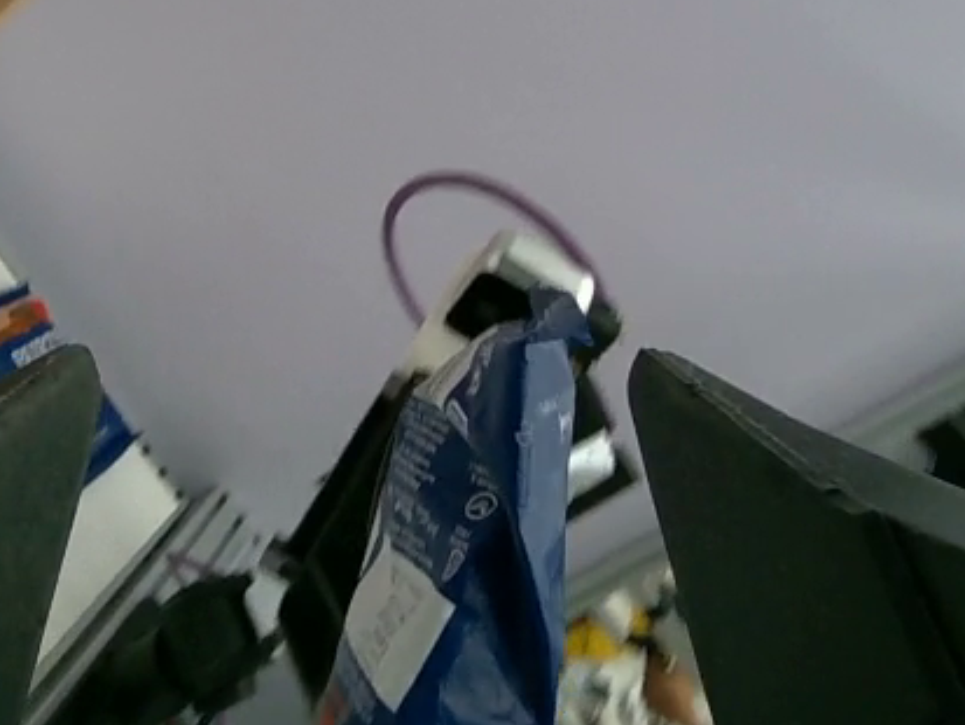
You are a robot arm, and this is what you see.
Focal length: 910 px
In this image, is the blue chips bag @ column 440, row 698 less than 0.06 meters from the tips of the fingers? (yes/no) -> No
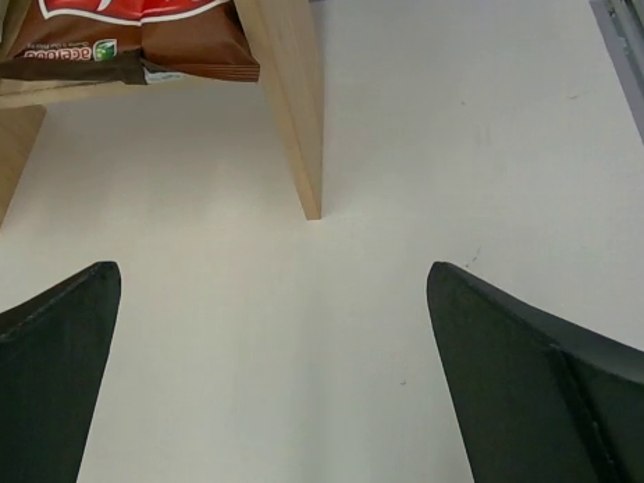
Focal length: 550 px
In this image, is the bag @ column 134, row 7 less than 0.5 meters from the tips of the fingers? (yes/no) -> Yes
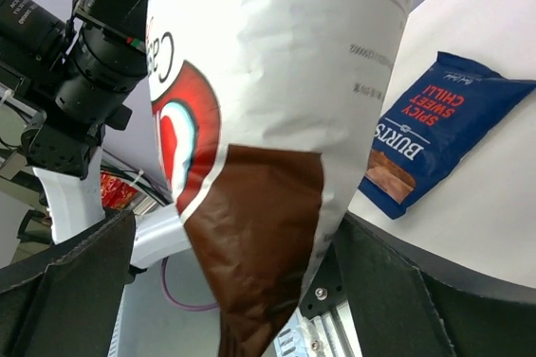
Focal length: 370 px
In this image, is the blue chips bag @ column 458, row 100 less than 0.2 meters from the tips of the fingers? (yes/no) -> No
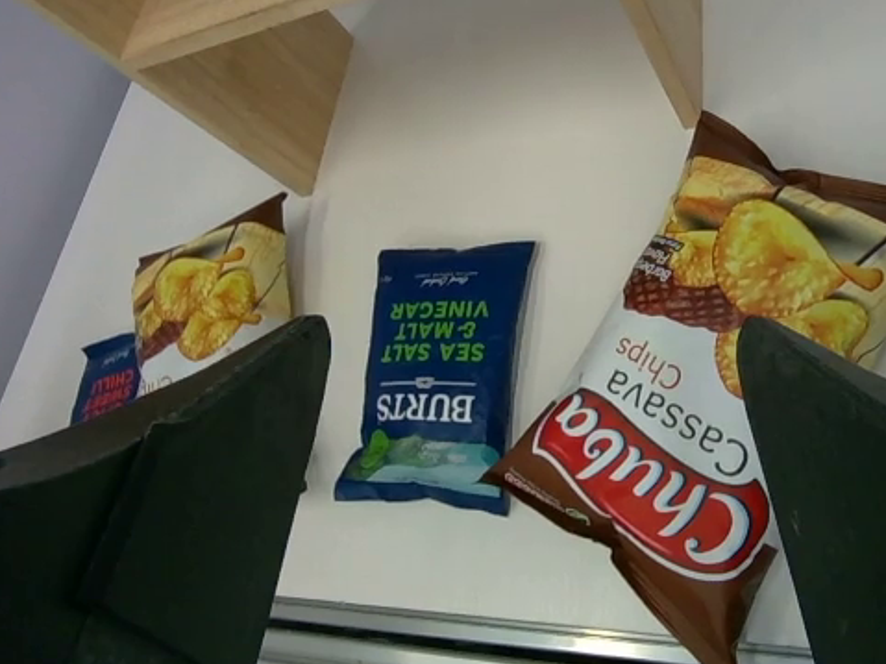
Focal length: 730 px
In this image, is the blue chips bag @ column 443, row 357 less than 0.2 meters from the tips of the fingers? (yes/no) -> No
